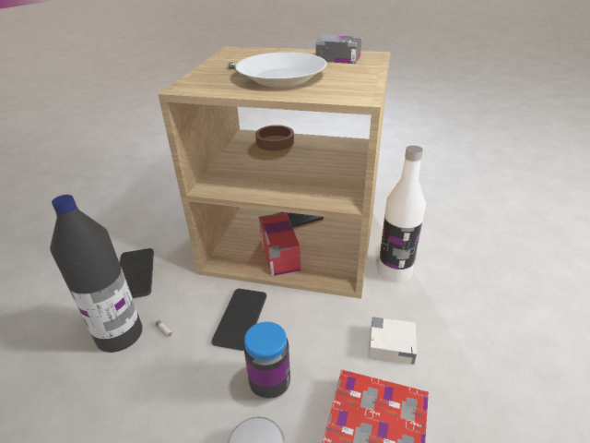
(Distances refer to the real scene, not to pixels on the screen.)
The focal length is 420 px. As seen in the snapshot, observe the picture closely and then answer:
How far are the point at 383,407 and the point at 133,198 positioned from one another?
2.938 ft

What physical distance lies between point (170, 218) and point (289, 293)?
0.430 metres

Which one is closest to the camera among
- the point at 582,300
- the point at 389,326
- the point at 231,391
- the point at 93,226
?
the point at 93,226

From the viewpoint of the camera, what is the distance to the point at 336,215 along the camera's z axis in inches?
29.83

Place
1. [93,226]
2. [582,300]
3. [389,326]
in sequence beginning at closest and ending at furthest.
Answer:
[93,226]
[389,326]
[582,300]

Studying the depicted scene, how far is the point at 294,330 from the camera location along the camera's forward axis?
0.805m

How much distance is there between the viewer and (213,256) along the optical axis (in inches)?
38.15

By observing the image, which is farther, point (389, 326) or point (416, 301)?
point (416, 301)

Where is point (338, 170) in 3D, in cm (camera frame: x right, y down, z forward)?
(9.2, -10.8, 87.7)

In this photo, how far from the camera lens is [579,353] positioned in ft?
2.451

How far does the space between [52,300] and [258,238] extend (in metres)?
0.466

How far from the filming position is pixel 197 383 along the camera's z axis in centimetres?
71.9

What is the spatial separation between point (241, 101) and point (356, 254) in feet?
1.500

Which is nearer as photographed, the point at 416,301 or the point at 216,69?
the point at 216,69

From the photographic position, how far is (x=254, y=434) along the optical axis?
2.003ft

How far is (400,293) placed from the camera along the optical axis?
878mm

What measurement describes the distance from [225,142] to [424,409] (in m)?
0.684

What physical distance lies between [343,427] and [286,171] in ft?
1.630

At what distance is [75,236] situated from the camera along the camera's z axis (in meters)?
0.635

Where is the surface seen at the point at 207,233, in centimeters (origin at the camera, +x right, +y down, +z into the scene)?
(-19.6, 2.8, 93.4)

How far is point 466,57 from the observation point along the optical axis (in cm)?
227.2

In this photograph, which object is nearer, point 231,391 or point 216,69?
point 231,391

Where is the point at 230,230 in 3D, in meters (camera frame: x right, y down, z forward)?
(-0.164, 0.022, 1.048)
